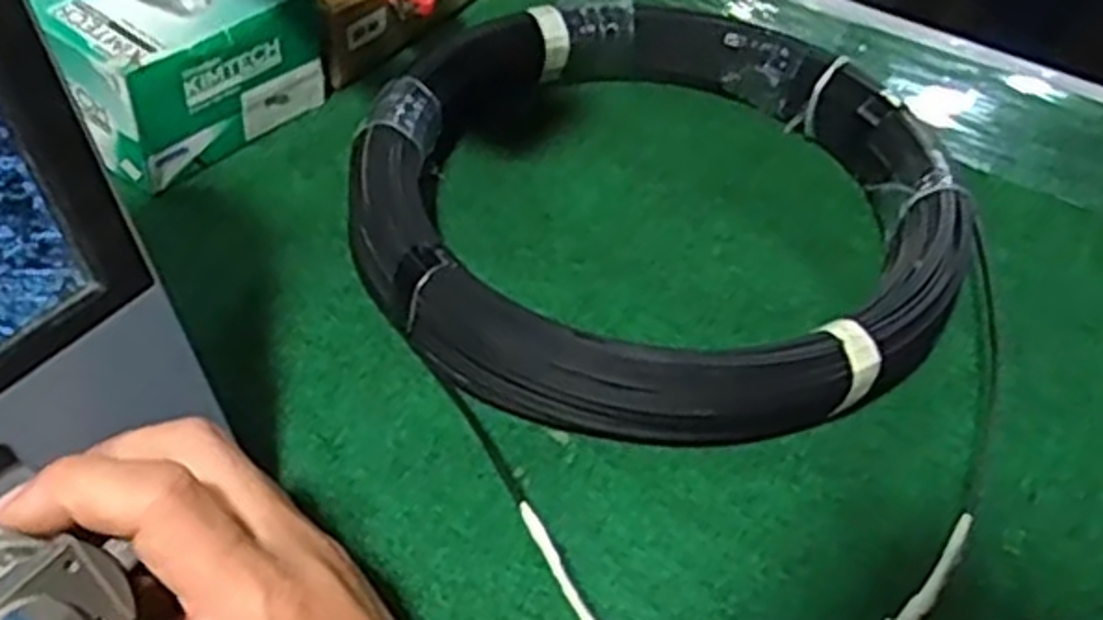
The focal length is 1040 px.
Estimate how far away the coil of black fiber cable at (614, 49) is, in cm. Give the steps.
Edge pixels: (346, 220), (970, 220)
True span ≈ 31.4 cm
Span in the image = 970 - 346 = 624 px
Distance from the camera = focal length · true span / span in the image = 1040 · 31.4 / 624 = 52.3 cm
